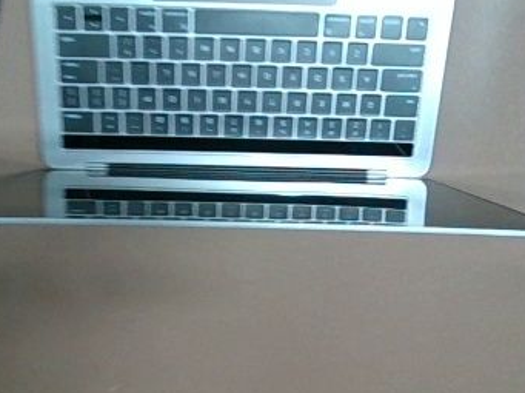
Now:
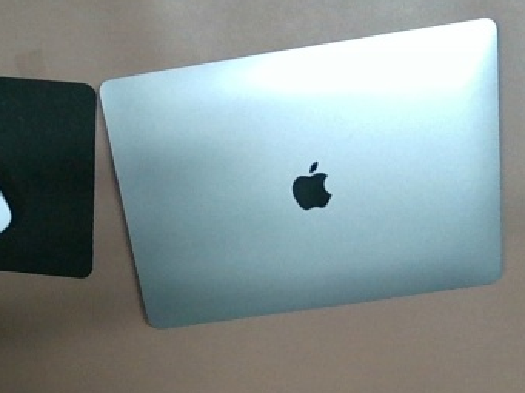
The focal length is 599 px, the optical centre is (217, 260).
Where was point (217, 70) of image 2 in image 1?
out of view
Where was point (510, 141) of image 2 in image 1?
[463, 22]
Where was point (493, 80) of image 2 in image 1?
out of view
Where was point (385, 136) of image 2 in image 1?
out of view
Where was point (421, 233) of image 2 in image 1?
[354, 109]
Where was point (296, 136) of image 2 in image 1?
out of view
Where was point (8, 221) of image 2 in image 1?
out of view
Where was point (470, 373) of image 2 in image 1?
[380, 276]
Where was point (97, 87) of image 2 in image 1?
out of view
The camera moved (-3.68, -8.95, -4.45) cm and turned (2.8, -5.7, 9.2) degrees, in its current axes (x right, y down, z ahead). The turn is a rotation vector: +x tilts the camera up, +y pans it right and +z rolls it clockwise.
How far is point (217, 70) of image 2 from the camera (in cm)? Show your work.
In image 1: out of view, so can't triangulate
Estimated depth ~ 45.5 cm
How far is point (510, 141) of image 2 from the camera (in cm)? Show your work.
In image 1: (463, 22)
Lens distortion: small
Corrected for the turn = (463, 22) rotated by (-2.8, 5.7, -9.2) degrees = (489, 4)
Disparity in y = 4 - 141 = -137 px
Pixels from centre = 4 - 260 = -256 px
Depth = (focal length * move down - pixels from centre * move ahead) / disparity = (599 * (-8.95) - (-256) * (-4.45)) / (-137) = (-5361.05 - 1139.2) / (-137) = -6500.25 / (-137) = 47.4 cm
